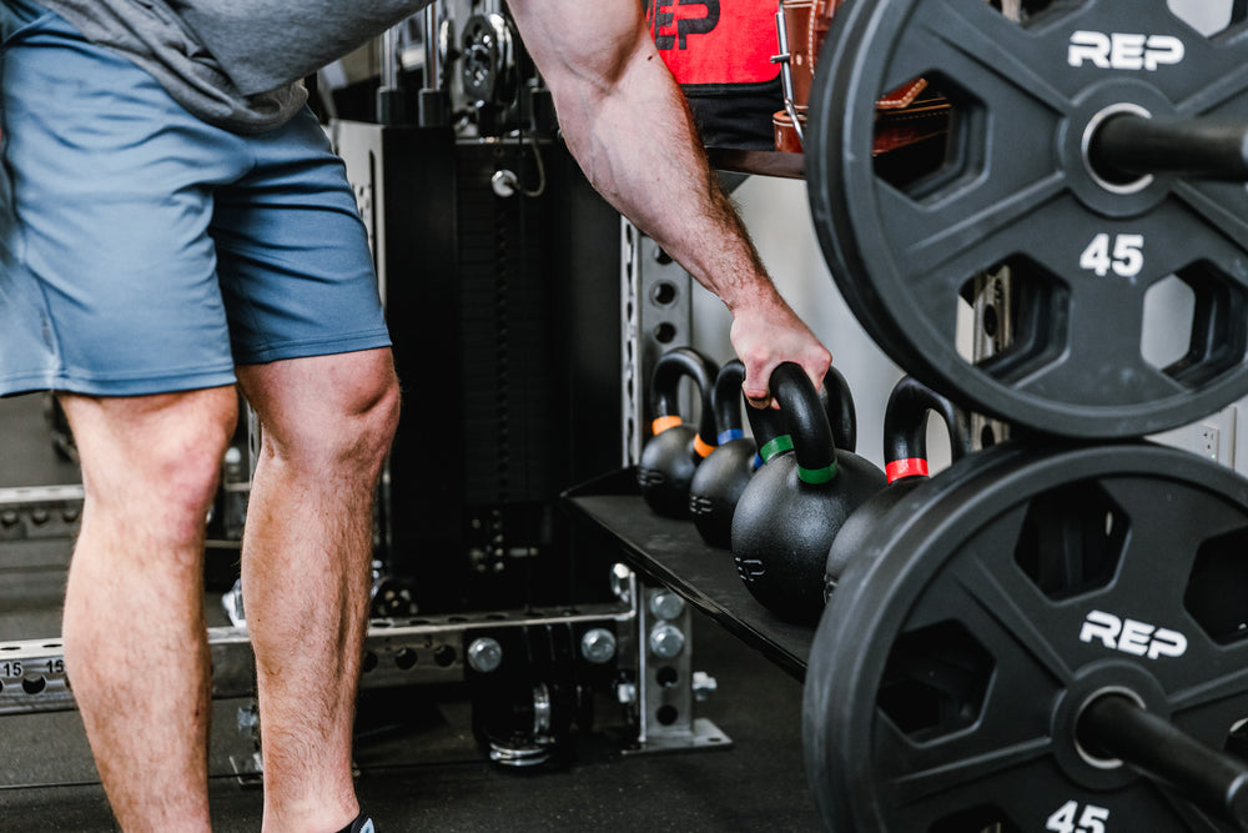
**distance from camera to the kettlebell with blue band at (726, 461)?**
about 265.6cm

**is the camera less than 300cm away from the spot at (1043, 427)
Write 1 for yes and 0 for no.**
1

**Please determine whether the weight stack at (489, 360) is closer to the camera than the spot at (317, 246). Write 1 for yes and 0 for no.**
0

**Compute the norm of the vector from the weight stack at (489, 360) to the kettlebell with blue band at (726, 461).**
about 104.3cm

